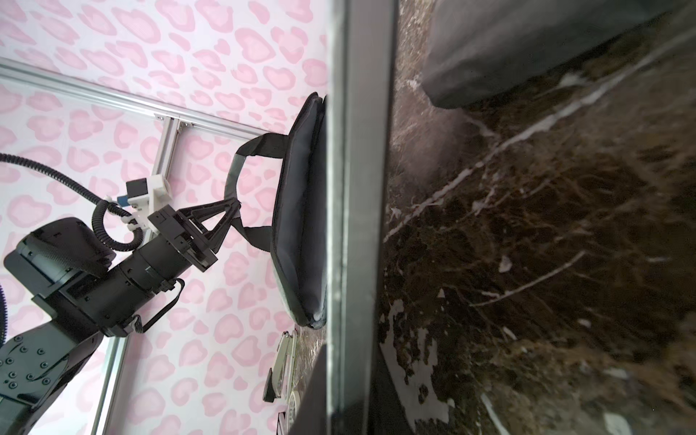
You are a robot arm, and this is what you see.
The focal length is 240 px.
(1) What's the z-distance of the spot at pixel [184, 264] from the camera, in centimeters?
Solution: 32
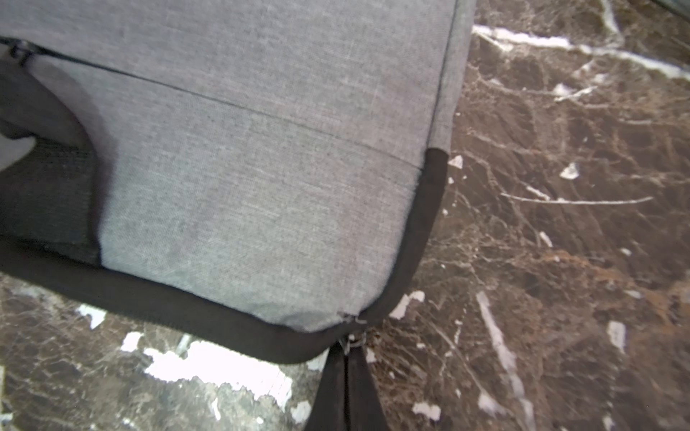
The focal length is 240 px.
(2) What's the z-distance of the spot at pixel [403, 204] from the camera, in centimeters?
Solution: 9
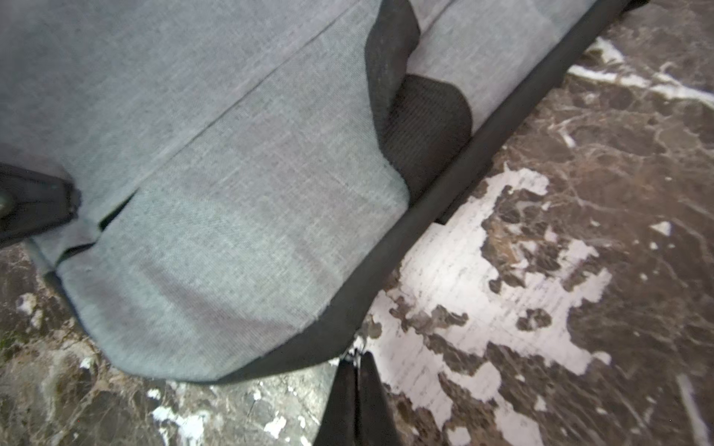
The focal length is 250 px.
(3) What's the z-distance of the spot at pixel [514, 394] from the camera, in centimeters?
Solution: 11
